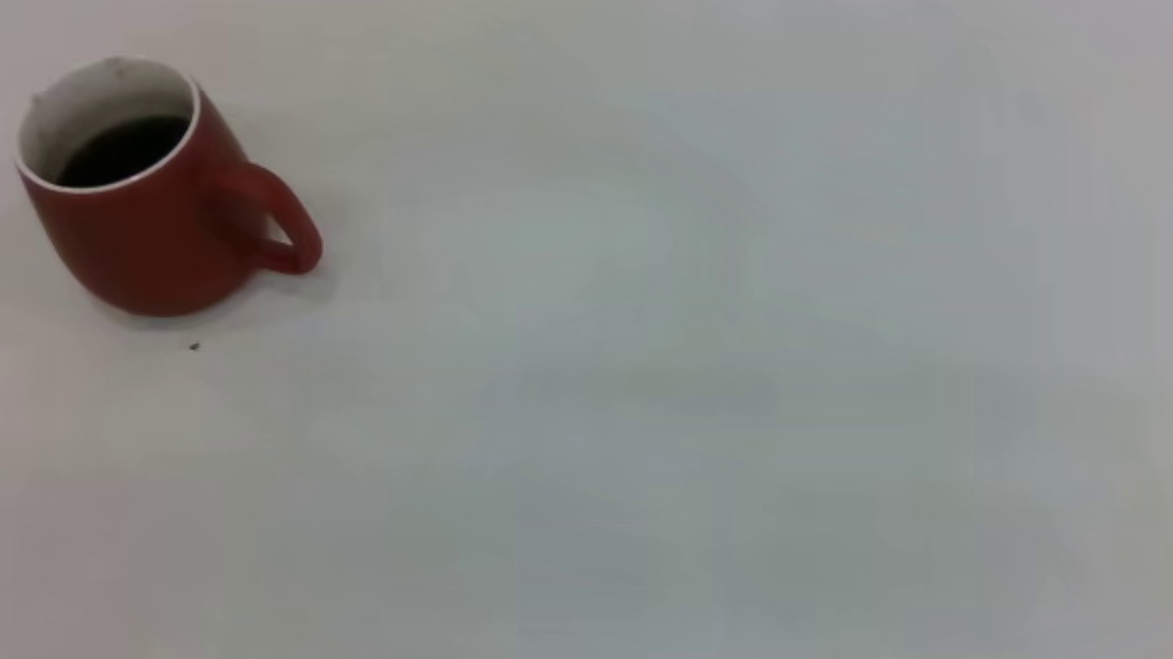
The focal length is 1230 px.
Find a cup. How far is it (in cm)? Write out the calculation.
Pixel: (144, 203)
Edges: (73, 271), (232, 131)
Size in pixels = √((232 − 73)² + (271 − 131)²) = 212 px
True size ≈ 9.7 cm
Depth = focal length × true size / size in pixels = 1230 × 9.7 / 212 = 56.3 cm
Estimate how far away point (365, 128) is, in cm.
63.6
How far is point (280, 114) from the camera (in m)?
0.641
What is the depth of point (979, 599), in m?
0.506
